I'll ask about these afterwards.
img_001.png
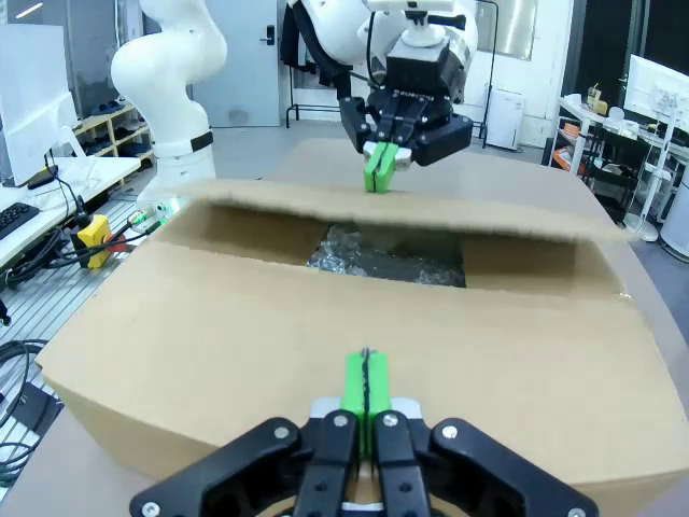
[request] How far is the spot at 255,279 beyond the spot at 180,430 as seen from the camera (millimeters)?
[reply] 83
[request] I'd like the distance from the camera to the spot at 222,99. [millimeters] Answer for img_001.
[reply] 3719
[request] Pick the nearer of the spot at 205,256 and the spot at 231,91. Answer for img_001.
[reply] spot at 205,256
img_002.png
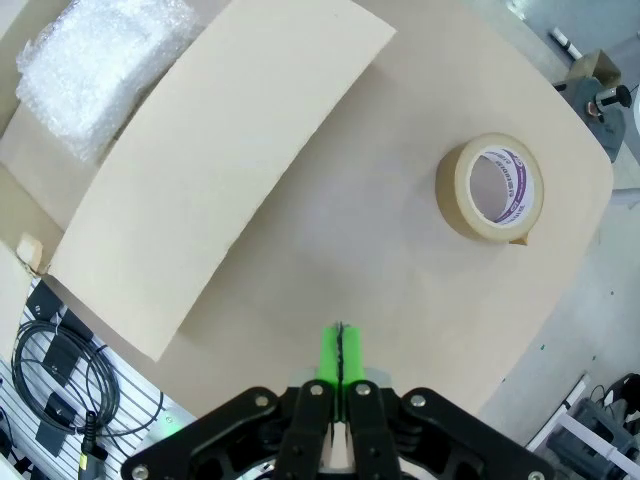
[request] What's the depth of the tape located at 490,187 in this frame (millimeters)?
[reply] 368
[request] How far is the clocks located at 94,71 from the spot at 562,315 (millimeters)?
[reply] 1695
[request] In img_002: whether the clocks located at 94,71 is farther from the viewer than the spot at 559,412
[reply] no
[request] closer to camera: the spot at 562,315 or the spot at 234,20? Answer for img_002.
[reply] spot at 234,20
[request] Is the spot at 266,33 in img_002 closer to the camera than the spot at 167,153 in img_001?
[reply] yes
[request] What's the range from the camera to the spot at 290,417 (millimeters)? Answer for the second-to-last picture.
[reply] 150
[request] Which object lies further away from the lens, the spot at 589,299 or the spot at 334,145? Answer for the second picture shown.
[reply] spot at 589,299
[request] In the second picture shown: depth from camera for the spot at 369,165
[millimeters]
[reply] 359
